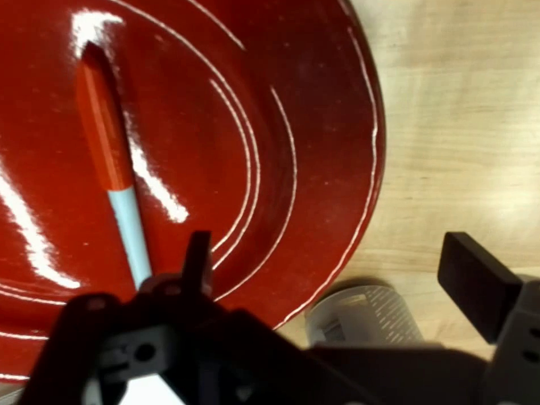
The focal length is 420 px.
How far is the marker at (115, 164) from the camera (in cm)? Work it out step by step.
Actual size ≈ 1.4 cm
Opposite edges: (95, 170), (132, 160)
Apparent size = √((132 − 95)² + (170 − 160)²) = 38 px
Distance = focal length × actual size ÷ apparent size = 420 × 1.4 ÷ 38 = 15.5 cm
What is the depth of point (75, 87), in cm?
14.2
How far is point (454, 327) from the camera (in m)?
0.30
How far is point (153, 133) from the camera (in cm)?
16.2
